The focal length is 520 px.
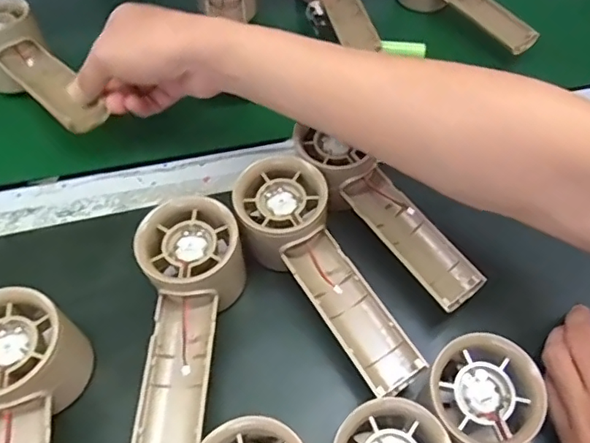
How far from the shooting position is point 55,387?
307 mm

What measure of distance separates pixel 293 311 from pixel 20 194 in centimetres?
21.5

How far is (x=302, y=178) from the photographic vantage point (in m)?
0.34

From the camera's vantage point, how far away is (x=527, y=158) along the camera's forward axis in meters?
0.24

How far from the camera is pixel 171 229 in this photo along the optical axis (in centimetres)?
31.6

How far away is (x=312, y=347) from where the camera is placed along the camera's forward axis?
12.95 inches

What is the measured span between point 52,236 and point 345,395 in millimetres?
220

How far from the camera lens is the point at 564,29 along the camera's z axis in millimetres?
612

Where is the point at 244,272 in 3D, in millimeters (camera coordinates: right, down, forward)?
(-31, 32, 339)

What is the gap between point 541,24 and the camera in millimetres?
629

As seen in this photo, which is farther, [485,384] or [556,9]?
[556,9]

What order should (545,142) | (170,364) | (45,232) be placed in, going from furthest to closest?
(45,232), (170,364), (545,142)

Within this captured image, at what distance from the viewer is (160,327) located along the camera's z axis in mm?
308

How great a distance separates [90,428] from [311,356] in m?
0.13

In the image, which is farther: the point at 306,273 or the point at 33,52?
the point at 33,52

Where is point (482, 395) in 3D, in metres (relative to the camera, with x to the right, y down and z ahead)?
(0.098, 0.090, 0.265)

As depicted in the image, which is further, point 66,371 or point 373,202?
point 373,202

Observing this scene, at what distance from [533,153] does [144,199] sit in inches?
10.61

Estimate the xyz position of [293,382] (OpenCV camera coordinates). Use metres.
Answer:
(0.000, 0.097, 0.321)

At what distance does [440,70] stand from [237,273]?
17.4 centimetres

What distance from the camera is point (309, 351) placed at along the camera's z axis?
0.33 metres

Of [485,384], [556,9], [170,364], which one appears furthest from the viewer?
[556,9]

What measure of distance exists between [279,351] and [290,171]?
0.369 ft
